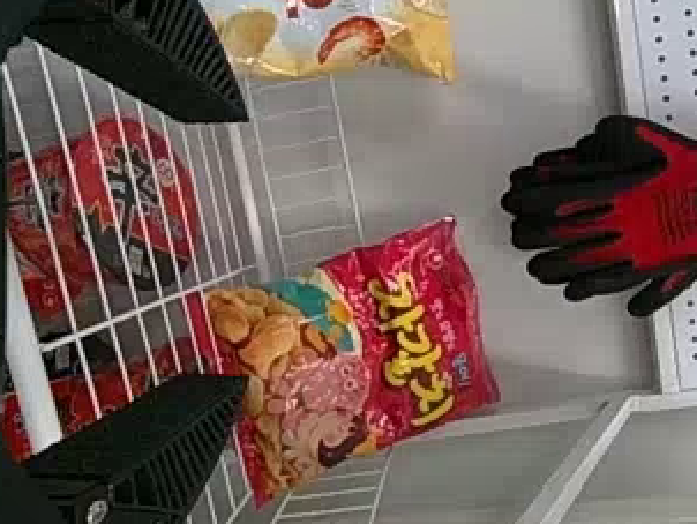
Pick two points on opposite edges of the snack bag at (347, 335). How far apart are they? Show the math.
True size ≈ 15.4 cm
Edge pixels: (325, 263), (382, 449)
Size in the image = √((382 - 325)² + (449 - 263)²) = 195 px
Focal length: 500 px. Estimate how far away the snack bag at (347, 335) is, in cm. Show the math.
Depth = focal length · true size / size in the image = 500 · 15.4 / 195 = 39.5 cm
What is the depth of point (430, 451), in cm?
50.4
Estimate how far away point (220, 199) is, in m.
0.452
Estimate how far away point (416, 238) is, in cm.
40.8
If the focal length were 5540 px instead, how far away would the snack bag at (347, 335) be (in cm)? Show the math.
Depth = focal length · true size / size in the image = 5540 · 15.4 / 195 = 437.5 cm
